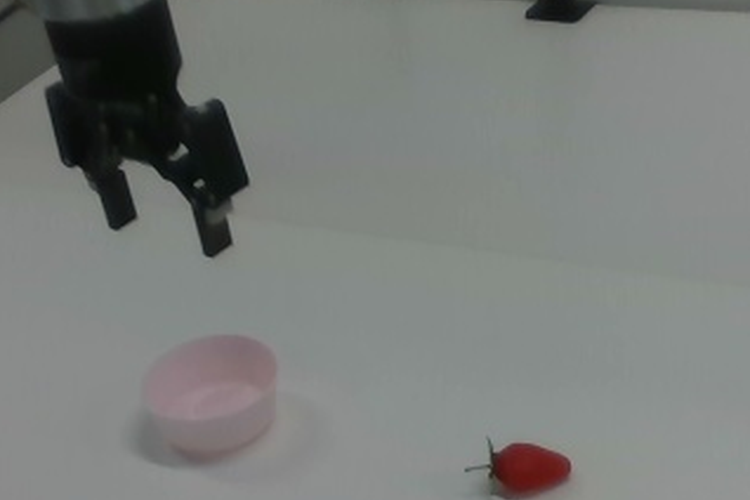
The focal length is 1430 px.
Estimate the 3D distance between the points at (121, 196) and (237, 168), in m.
0.12
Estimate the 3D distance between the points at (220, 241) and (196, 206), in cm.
2.9
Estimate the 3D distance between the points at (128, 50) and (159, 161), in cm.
7.3
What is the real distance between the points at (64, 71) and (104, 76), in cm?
3.0
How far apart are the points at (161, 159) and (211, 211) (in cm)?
4.4
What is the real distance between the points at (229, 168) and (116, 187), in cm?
11.6
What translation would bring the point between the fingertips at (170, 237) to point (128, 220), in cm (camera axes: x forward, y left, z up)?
2.7, 3.2, 1.3
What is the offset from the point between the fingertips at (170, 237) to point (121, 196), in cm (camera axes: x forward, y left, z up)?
1.8, 3.6, 2.8
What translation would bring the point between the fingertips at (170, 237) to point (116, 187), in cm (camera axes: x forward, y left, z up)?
1.3, 3.8, 3.4
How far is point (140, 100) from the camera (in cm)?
87.1
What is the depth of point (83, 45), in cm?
84.1
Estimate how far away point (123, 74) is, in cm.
85.0
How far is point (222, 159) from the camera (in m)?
0.88
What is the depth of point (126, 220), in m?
0.97
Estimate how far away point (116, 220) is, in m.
0.97
